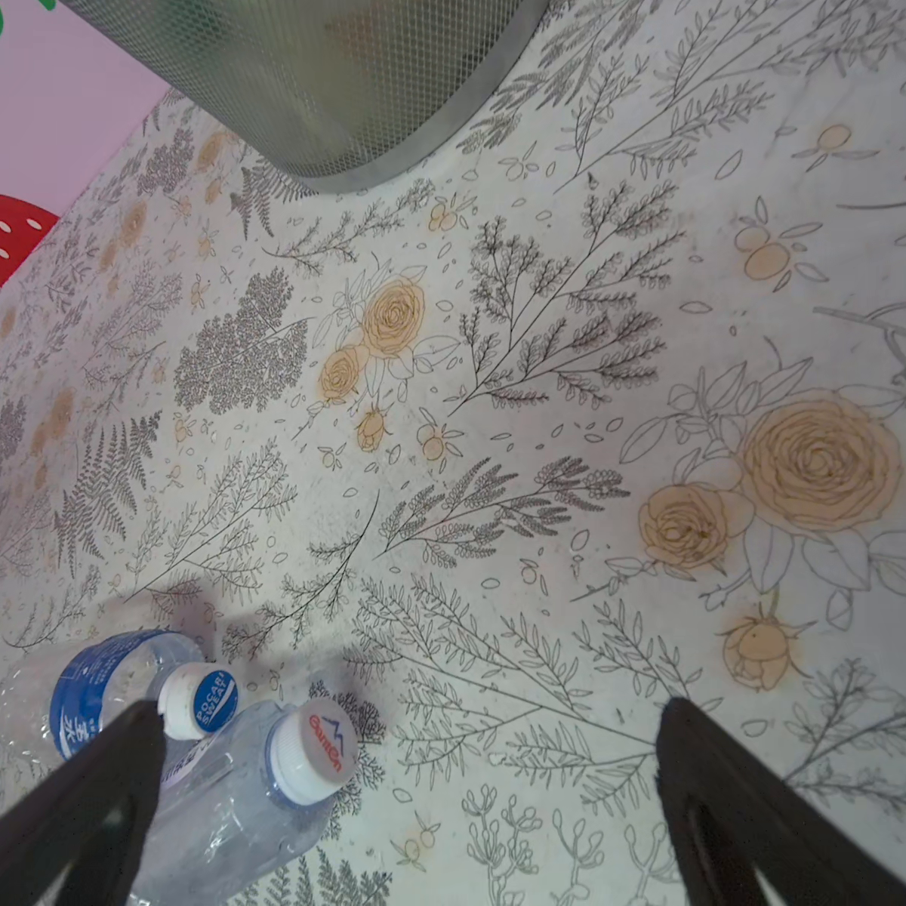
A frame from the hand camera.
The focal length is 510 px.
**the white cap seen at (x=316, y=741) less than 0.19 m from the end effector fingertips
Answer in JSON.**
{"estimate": true}

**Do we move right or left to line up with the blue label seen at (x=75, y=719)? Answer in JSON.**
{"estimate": "left"}

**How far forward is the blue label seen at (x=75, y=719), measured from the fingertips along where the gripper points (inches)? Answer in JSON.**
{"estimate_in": 3.8}

